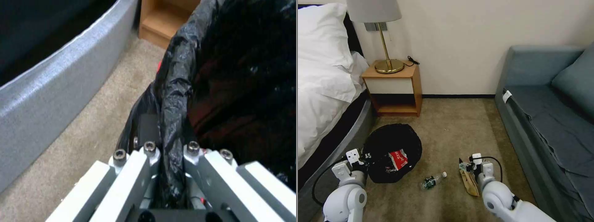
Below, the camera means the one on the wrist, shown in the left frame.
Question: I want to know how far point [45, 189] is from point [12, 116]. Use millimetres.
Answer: 174 millimetres

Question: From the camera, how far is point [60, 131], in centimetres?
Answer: 46.0 centimetres

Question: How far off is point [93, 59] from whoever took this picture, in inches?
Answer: 18.2 inches

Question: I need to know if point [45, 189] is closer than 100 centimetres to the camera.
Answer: Yes

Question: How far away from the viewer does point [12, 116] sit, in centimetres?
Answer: 30.1 centimetres

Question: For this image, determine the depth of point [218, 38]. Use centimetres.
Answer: 16.8 centimetres

